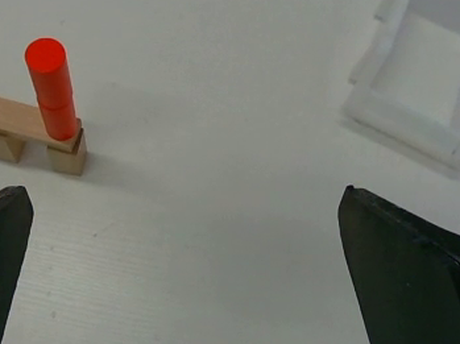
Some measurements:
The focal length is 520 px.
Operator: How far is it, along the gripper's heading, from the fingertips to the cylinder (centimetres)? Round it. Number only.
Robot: 15
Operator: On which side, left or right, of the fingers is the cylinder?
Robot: left
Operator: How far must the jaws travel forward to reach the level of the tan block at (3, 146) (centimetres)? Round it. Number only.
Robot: 18
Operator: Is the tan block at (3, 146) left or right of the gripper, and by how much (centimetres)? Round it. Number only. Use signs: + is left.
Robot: +14
